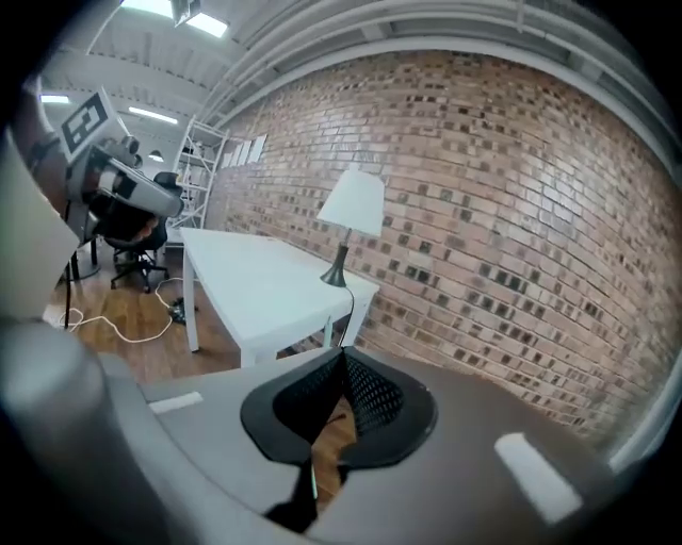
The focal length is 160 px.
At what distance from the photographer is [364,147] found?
0.746m

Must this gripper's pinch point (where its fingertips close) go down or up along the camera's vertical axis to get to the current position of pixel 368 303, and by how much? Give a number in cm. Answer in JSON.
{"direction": "down", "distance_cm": 10.2}

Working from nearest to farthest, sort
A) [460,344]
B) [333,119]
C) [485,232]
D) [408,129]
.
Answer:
1. [485,232]
2. [460,344]
3. [408,129]
4. [333,119]

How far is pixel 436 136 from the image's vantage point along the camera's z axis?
22.26 inches

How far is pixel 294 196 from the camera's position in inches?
39.62

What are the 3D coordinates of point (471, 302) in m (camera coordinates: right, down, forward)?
(0.531, 0.140, 0.549)

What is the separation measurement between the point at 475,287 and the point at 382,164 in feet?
2.336

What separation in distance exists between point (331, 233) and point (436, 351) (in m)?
0.786

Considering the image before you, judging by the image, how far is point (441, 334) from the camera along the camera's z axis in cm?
60.9

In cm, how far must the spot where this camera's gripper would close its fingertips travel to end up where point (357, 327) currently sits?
65.0

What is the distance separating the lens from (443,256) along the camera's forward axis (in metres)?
0.602

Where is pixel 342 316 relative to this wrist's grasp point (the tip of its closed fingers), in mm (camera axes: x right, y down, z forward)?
(8, 93, 370)

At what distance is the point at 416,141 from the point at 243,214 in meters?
1.510

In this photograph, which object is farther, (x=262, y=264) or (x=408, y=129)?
(x=408, y=129)

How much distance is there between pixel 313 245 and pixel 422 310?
674mm

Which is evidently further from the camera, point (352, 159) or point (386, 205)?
point (352, 159)

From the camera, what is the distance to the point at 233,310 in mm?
250

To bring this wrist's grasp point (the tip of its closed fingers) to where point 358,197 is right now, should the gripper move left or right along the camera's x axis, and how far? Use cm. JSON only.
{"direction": "right", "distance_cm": 5.3}

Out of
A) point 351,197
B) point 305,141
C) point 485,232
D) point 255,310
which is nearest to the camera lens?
point 255,310

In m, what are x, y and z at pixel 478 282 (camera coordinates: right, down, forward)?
(0.553, 0.056, 0.534)

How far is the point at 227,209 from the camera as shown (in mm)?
1574

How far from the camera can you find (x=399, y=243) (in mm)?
693

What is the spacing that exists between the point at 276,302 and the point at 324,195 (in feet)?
2.473

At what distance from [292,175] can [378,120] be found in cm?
66.2

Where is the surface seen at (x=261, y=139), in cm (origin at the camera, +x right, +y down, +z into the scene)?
(-80.6, -129.2, 125.2)

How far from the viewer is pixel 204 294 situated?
132.5cm

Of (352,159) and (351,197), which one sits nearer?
(351,197)
